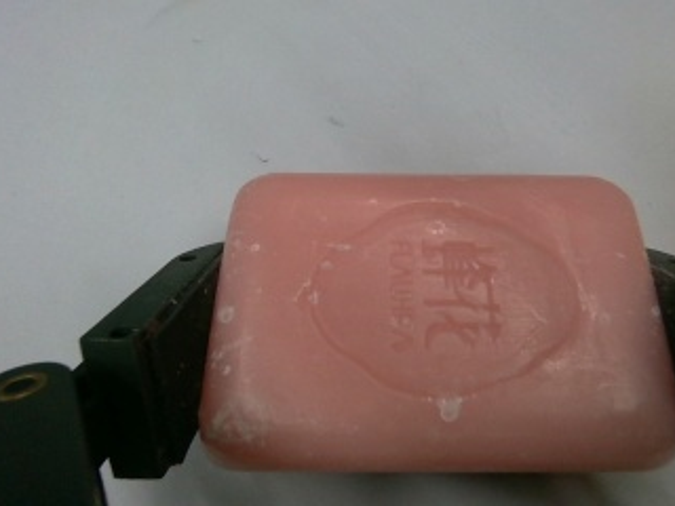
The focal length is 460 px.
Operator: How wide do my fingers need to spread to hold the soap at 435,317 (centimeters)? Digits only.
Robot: 4.9
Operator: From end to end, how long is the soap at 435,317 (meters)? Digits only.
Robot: 0.073
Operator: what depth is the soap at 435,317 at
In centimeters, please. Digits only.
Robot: 7.1
